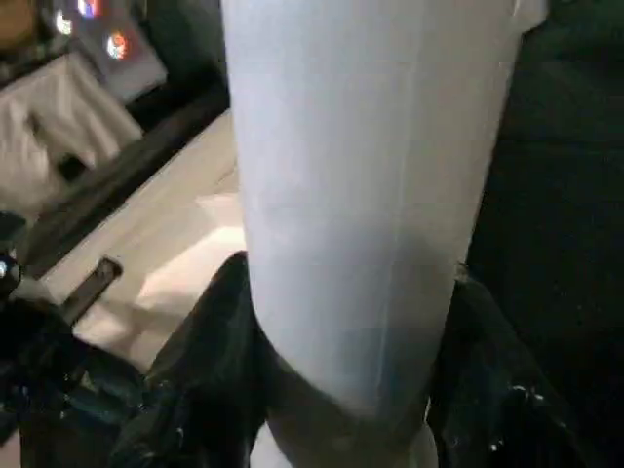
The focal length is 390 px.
### does the tube located at [361, 195] exceed 5 inches in distance from the camera
No.

### does the point at [480, 306] exceed 4 inches in distance from the camera
No.

### does the point at [280, 321] exceed 4.2 inches in distance from the camera
No.

### does the point at [248, 140] exceed 3 inches in distance from the camera
No.

### does the point at [267, 414] exceed 2 inches in distance from the camera
Yes.

